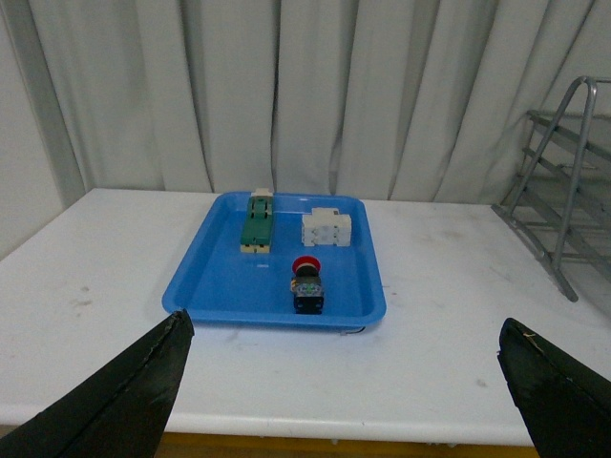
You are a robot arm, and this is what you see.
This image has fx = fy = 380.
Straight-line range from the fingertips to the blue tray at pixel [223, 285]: forty-three centimetres.
